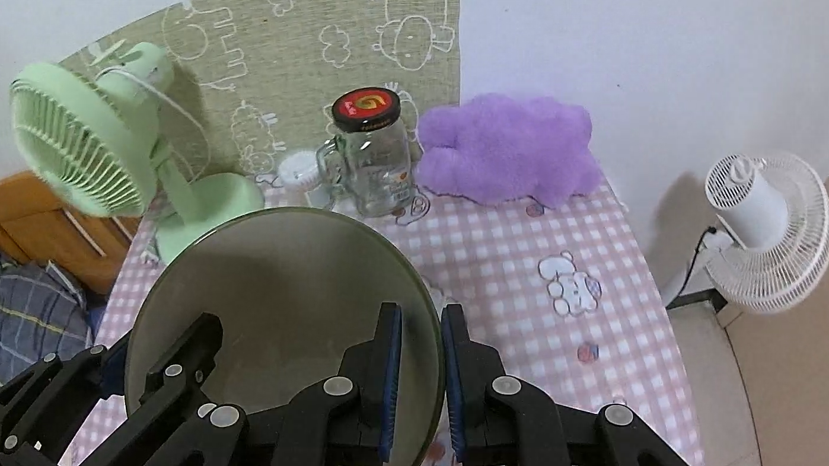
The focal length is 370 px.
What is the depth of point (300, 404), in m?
0.071
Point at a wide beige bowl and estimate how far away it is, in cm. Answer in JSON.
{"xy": [294, 283], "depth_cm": 15.0}
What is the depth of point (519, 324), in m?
0.346
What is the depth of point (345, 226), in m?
0.137
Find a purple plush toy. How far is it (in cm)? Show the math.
Position in the image: (491, 149)
Edges: (507, 199), (511, 97)
Size in pixels = sqrt((511 - 507)**2 + (199 - 97)**2) = 102 px
Physical size ~ 12.3 cm
Depth = focal length * physical size / size in pixels = 370 * 12.3 / 102 = 44.6 cm
